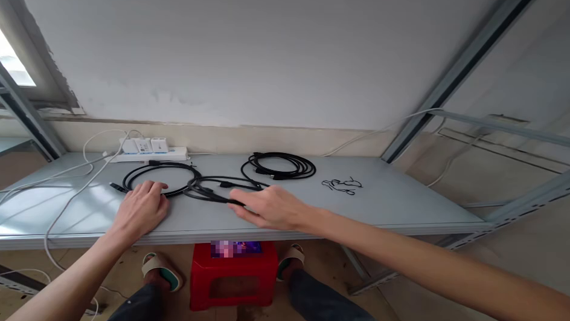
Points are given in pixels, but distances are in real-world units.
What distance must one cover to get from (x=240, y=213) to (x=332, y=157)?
0.579m

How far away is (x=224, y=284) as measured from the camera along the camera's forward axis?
0.789m

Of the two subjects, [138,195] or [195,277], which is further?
[195,277]

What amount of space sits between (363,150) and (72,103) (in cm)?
93.8

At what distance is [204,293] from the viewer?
56.9 centimetres

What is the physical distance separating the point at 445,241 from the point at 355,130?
0.496 meters

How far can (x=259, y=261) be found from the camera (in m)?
0.583

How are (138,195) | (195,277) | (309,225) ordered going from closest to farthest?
(309,225) < (138,195) < (195,277)

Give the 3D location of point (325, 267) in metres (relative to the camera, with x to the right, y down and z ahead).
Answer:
(0.223, 0.791, 1.052)

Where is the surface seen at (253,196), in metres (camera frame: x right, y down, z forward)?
(-0.042, 0.063, 0.248)

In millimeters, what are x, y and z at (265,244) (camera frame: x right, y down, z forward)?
(-64, 370, 597)

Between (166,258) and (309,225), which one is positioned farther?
(166,258)

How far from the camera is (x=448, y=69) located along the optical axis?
0.651 meters

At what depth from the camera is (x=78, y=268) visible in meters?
0.176

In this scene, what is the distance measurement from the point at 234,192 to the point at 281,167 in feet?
1.101

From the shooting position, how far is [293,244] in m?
1.004

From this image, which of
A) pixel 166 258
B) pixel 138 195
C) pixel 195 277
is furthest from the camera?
pixel 166 258

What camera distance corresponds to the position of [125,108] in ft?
1.605

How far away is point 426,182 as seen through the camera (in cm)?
83.1

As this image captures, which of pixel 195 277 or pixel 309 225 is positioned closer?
pixel 309 225

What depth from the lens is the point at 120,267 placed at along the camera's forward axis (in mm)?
752

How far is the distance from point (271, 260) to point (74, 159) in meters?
0.769

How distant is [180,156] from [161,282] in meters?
0.761
